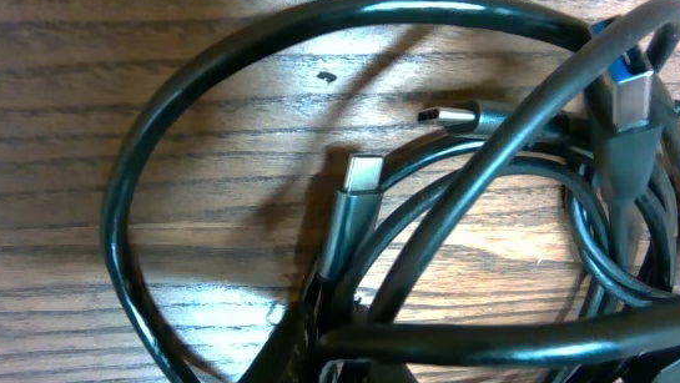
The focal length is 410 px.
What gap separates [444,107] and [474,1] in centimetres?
2.1

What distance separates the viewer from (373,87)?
0.09 metres

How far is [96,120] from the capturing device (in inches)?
2.90

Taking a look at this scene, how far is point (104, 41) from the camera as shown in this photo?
6.9 cm

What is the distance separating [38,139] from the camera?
7.2cm

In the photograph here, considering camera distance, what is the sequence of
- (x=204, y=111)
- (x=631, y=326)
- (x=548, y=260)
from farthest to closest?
(x=548, y=260) > (x=204, y=111) > (x=631, y=326)

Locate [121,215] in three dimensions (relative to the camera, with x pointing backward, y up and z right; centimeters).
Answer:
(-8.1, -0.5, -4.4)

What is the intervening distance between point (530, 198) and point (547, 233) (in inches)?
0.58

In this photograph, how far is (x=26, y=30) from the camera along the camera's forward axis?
2.57 inches

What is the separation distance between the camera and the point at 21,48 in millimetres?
66

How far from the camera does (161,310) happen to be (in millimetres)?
94

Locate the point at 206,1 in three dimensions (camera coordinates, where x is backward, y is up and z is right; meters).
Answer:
(-0.071, 0.034, -0.024)

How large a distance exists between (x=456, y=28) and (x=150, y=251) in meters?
0.08

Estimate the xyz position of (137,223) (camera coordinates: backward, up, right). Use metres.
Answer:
(-0.084, -0.007, -0.042)

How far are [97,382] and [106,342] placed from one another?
13mm

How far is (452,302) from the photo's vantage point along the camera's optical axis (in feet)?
0.39

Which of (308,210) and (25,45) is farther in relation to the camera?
(308,210)

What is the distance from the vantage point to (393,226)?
0.09 metres

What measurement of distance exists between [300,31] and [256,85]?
0.01 metres

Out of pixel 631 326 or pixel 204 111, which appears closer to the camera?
pixel 631 326

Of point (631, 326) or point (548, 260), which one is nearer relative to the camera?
point (631, 326)

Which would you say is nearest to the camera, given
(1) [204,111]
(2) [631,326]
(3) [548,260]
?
(2) [631,326]

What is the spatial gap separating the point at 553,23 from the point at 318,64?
0.05 meters
